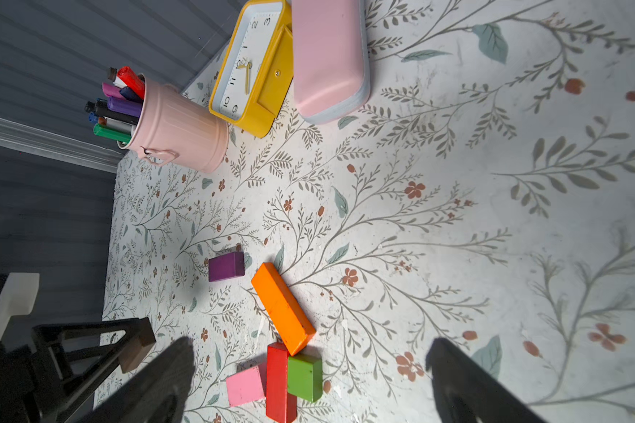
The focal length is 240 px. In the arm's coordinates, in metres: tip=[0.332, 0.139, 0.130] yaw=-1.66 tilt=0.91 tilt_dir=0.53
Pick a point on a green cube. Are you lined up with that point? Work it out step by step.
Green cube: at (304, 376)
Spot straight below the gripper: (407, 313)
Gap right in the image ≈ -0.091 m
Gap up in the image ≈ -0.056 m
Image right, in the arm's axes = (cos(yaw), sin(yaw)) = (cos(-1.66), sin(-1.66)) = (-0.089, -0.996)
Image up, in the arm's axes = (-sin(yaw), cos(yaw)) = (0.996, -0.089)
Move = gap right * image right + gap up * image up = -0.091 * (-0.089, -0.996) + (-0.056) * (0.996, -0.089) = (-0.048, 0.096) m
New position = tip + move = (0.332, 0.139) + (-0.048, 0.096) = (0.284, 0.235) m
Distance to move = sqrt((-0.048)^2 + 0.096^2) = 0.107 m
Lined up (within 0.02 m)? 0.107 >= 0.02, so no
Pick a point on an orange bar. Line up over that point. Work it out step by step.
Orange bar: at (283, 307)
Spot straight below the gripper: (407, 313)
Gap right in the image ≈ -0.120 m
Gap up in the image ≈ -0.004 m
Image right, in the arm's axes = (cos(yaw), sin(yaw)) = (cos(-1.66), sin(-1.66)) = (-0.089, -0.996)
Image up, in the arm's axes = (-sin(yaw), cos(yaw)) = (0.996, -0.089)
Move = gap right * image right + gap up * image up = -0.120 * (-0.089, -0.996) + (-0.004) * (0.996, -0.089) = (0.007, 0.120) m
New position = tip + move = (0.332, 0.139) + (0.007, 0.120) = (0.339, 0.259) m
Distance to move = sqrt(0.007^2 + 0.120^2) = 0.120 m
Lined up before moving (within 0.02 m)? 0.120 >= 0.02, so no
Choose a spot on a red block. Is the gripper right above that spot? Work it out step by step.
Red block: at (279, 382)
Spot straight below the gripper: (407, 313)
Gap right in the image ≈ -0.124 m
Gap up in the image ≈ -0.068 m
Image right, in the arm's axes = (cos(yaw), sin(yaw)) = (cos(-1.66), sin(-1.66)) = (-0.089, -0.996)
Image up, in the arm's axes = (-sin(yaw), cos(yaw)) = (0.996, -0.089)
Move = gap right * image right + gap up * image up = -0.124 * (-0.089, -0.996) + (-0.068) * (0.996, -0.089) = (-0.057, 0.130) m
New position = tip + move = (0.332, 0.139) + (-0.057, 0.130) = (0.275, 0.269) m
Distance to move = sqrt((-0.057)^2 + 0.130^2) = 0.142 m
Lined up (within 0.02 m)? 0.142 >= 0.02, so no
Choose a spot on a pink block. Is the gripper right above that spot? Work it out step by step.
Pink block: at (245, 385)
Spot straight below the gripper: (407, 313)
Gap right in the image ≈ -0.173 m
Gap up in the image ≈ -0.082 m
Image right, in the arm's axes = (cos(yaw), sin(yaw)) = (cos(-1.66), sin(-1.66)) = (-0.089, -0.996)
Image up, in the arm's axes = (-sin(yaw), cos(yaw)) = (0.996, -0.089)
Move = gap right * image right + gap up * image up = -0.173 * (-0.089, -0.996) + (-0.082) * (0.996, -0.089) = (-0.066, 0.180) m
New position = tip + move = (0.332, 0.139) + (-0.066, 0.180) = (0.266, 0.319) m
Distance to move = sqrt((-0.066)^2 + 0.180^2) = 0.192 m
Lined up (within 0.02 m)? 0.192 >= 0.02, so no
